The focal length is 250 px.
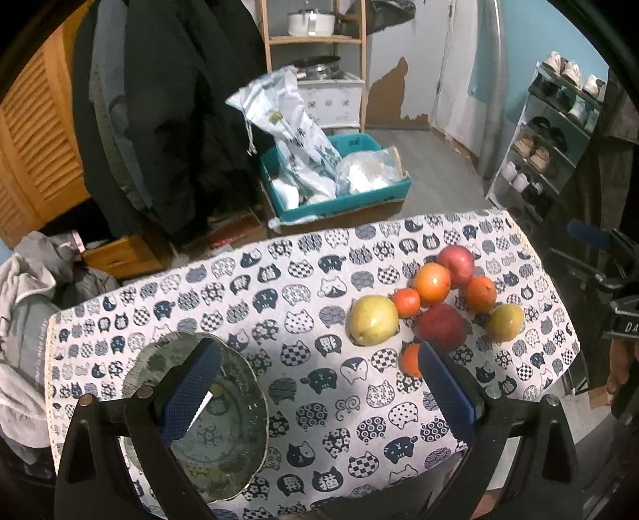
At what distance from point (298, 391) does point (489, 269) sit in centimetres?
42.9

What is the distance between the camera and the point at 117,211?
46.2cm

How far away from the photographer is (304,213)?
525mm

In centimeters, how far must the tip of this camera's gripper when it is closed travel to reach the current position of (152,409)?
9.2

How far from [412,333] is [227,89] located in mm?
606

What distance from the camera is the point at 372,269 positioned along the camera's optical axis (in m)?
0.409

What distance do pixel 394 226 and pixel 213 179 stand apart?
465 mm

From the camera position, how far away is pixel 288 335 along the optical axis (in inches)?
12.78

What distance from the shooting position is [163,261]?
784 mm

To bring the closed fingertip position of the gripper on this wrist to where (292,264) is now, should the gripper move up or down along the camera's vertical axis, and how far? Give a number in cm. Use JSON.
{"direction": "up", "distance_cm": 4.4}

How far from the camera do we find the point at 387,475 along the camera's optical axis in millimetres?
214

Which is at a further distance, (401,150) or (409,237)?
(401,150)

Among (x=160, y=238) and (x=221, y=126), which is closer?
(x=221, y=126)

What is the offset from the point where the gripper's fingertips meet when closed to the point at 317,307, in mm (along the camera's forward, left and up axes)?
(228, 0, -21)

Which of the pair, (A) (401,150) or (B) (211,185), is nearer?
(B) (211,185)

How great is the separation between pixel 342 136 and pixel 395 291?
1.766 ft

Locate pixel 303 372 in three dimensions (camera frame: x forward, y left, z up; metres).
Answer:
(0.294, 0.018, -0.130)

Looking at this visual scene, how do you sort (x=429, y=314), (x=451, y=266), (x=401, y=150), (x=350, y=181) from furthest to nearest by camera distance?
(x=401, y=150)
(x=350, y=181)
(x=451, y=266)
(x=429, y=314)

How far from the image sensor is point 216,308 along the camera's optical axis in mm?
369

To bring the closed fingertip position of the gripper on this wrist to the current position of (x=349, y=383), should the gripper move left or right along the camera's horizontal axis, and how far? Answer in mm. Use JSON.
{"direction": "right", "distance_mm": 41}

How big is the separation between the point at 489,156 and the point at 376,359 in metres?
1.502

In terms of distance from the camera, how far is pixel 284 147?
0.502m

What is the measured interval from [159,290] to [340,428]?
14.23 inches

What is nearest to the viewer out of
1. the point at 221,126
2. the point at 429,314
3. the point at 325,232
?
the point at 429,314

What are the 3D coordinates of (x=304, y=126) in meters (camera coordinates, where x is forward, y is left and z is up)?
(0.570, 0.036, 0.380)

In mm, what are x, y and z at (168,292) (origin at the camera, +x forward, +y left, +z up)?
(365, 258, -39)

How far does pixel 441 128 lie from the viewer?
1.489 metres
